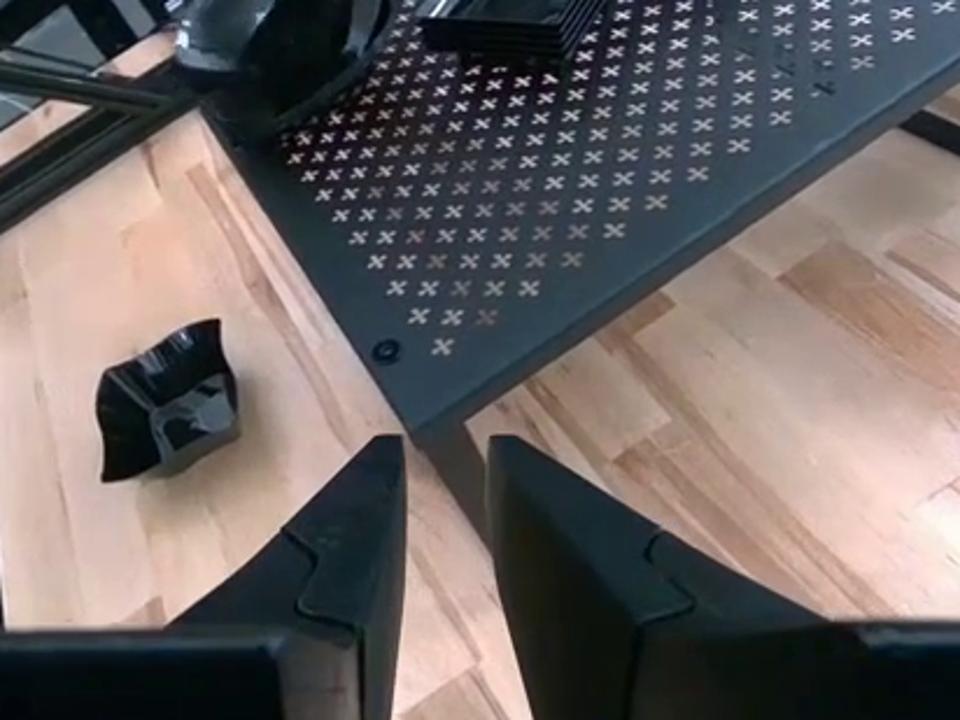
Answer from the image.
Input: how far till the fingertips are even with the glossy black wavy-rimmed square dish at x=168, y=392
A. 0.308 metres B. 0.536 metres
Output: A
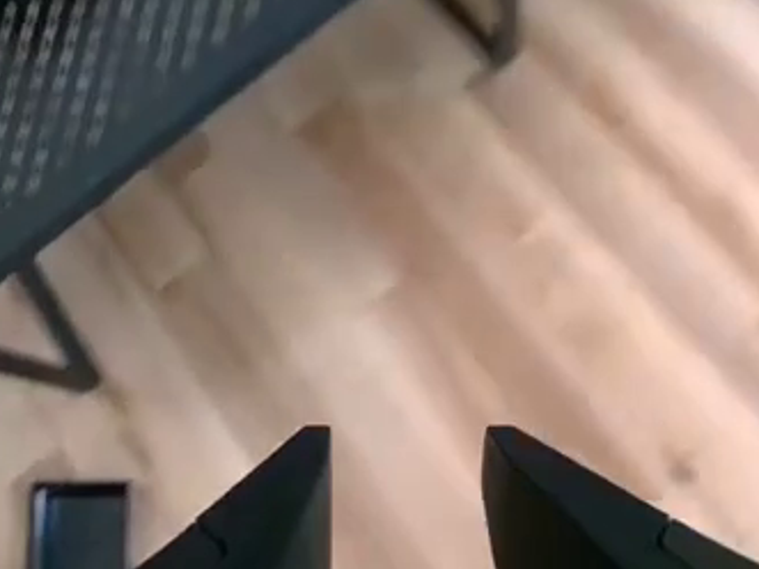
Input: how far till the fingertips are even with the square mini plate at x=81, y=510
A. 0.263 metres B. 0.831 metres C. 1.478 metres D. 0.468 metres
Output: A
